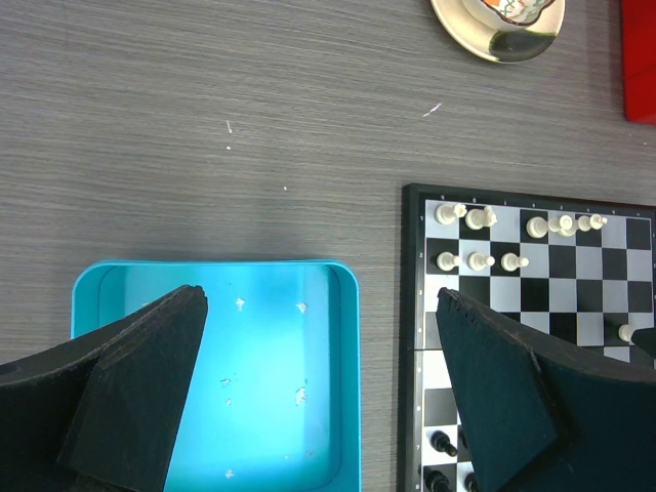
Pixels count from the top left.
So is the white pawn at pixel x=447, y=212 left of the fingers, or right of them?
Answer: right
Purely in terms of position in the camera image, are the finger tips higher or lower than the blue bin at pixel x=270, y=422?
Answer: higher
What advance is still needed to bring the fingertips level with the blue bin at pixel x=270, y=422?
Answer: approximately 1.6 centimeters
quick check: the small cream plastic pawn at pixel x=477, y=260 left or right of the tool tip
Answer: right
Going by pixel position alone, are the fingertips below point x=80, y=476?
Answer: no
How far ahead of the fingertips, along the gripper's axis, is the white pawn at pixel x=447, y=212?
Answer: approximately 16.3 centimeters
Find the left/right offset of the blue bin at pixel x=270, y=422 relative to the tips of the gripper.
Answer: left by 4.4 centimeters
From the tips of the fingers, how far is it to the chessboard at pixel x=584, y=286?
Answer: approximately 34.0 centimeters
